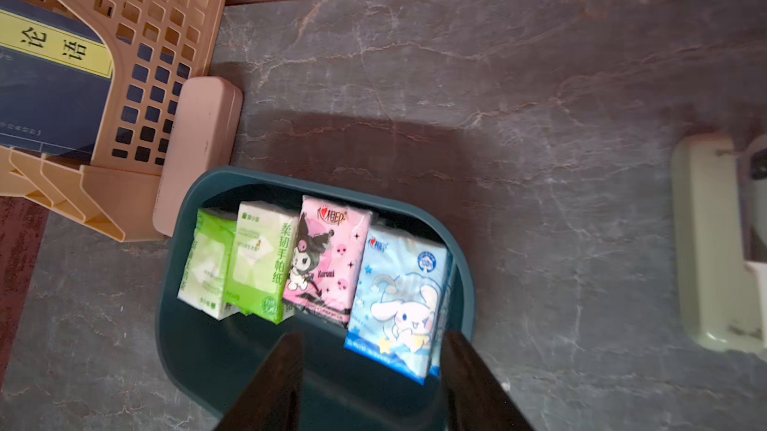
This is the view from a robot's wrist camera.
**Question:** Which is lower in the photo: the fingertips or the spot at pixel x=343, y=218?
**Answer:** The fingertips.

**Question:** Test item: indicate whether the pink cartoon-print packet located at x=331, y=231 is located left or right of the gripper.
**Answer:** Left.

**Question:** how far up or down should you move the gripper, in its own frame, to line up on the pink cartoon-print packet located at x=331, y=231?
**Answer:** 3.9 centimeters down.

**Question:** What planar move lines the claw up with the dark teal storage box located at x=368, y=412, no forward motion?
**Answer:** 0.0 centimeters to the left and 17.0 centimeters down.

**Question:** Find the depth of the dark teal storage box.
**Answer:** About 23.7 centimeters.

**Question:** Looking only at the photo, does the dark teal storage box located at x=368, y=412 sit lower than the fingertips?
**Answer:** Yes.

